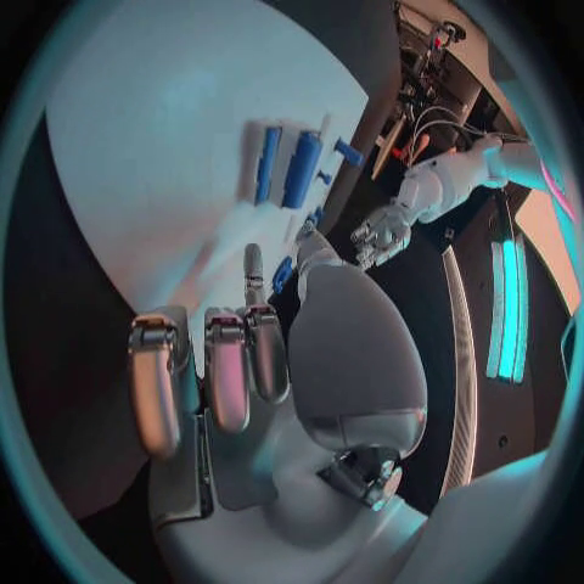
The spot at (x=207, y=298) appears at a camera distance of 169 mm.
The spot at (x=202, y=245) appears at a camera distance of 121 mm.
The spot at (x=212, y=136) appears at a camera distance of 74 mm.
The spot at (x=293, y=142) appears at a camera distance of 112 mm.
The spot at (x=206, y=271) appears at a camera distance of 143 mm.
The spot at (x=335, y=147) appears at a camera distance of 209 mm.
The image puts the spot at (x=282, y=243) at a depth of 284 mm.
